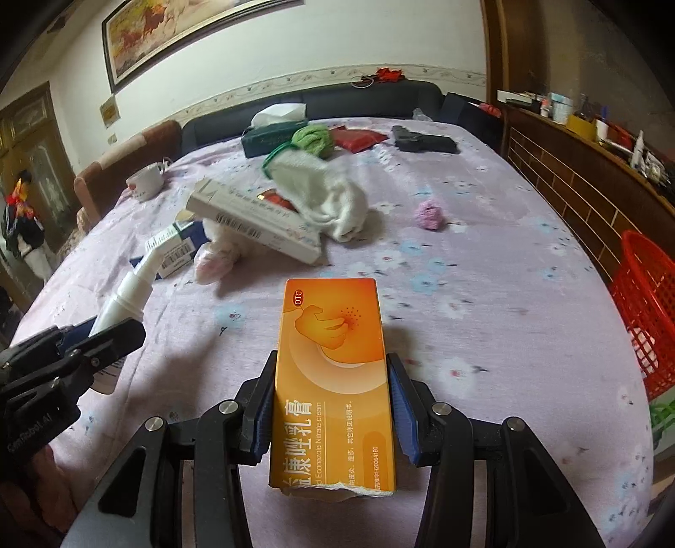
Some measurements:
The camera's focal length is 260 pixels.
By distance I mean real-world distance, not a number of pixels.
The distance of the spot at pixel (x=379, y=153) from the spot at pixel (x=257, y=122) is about two hundred ninety-eight millimetres.
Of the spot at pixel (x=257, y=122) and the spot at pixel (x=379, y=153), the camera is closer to the spot at pixel (x=379, y=153).
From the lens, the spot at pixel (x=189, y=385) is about one hundred forty-five millimetres away.
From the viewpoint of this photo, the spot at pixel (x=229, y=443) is sixty-four millimetres away.
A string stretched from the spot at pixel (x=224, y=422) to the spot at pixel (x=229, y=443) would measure eight millimetres.
